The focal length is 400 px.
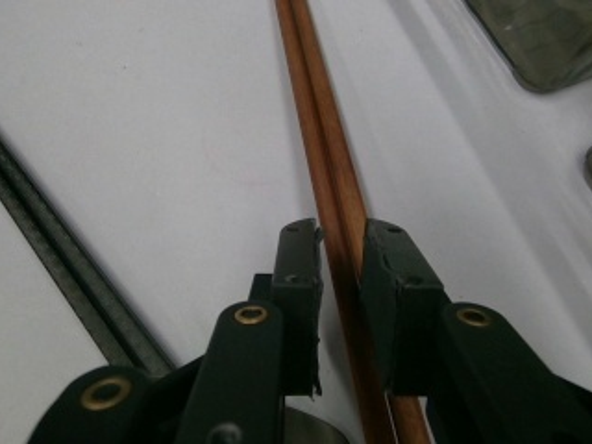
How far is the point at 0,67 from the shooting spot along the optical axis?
15.4cm

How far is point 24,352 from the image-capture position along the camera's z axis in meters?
0.118

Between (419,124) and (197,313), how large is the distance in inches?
3.94

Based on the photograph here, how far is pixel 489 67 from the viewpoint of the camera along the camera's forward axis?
15.3 cm

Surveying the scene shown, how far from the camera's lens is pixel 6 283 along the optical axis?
12.5 cm

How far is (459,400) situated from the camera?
6.0 cm

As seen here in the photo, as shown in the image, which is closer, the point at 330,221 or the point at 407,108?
the point at 330,221

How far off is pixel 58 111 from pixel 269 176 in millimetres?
82

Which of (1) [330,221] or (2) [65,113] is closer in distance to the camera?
(1) [330,221]

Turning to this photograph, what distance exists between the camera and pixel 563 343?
0.119 m

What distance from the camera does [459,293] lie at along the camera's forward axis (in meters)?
0.125

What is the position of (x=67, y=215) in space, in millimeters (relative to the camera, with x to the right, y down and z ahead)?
(-76, -2, 134)

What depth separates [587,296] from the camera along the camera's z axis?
0.407ft

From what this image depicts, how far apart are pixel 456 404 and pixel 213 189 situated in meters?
0.100

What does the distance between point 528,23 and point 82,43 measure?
6.52 inches

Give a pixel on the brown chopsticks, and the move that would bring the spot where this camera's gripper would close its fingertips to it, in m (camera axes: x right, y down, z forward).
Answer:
[315,91], offset (-0.003, -0.054, 0.033)

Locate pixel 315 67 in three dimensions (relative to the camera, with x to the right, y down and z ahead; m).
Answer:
(0.007, -0.057, 0.149)

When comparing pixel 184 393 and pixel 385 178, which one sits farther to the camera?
pixel 385 178
